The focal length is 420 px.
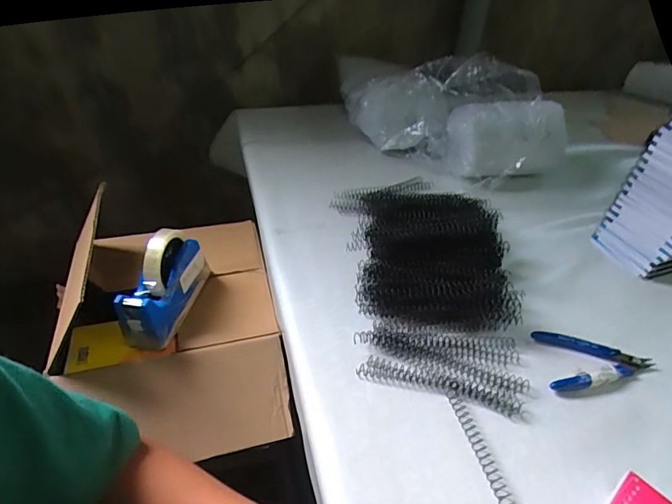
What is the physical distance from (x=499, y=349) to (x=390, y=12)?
0.77 metres

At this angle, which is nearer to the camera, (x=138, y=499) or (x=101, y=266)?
(x=138, y=499)

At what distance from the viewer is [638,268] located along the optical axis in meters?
0.55

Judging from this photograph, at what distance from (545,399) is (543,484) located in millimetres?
85

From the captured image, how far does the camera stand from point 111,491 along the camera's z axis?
25.8 cm

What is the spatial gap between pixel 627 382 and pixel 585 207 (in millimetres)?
341

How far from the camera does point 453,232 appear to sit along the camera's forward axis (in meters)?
0.51

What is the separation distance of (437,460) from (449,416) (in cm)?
4.6

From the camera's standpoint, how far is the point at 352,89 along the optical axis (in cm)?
82.0

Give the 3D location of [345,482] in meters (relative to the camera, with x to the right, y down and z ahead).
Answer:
(0.008, 0.186, 0.336)

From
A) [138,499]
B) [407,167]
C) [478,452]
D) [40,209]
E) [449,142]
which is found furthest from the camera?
[40,209]

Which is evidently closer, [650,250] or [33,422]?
[33,422]

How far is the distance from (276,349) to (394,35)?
77.5 cm

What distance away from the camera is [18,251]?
114.7 centimetres

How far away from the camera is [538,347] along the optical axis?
452mm

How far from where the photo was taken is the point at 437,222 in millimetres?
534

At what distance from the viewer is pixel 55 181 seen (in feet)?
3.54

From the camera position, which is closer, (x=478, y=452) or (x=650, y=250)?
(x=478, y=452)

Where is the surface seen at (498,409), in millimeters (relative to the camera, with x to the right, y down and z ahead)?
(154, 149, 395)

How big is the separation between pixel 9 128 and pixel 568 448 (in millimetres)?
1203

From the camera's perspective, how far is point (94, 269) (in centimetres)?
72.9

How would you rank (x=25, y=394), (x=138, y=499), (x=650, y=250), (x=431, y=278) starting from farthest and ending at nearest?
(x=650, y=250)
(x=431, y=278)
(x=138, y=499)
(x=25, y=394)

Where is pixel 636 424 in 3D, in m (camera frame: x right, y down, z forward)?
(0.279, 0.160, 0.387)
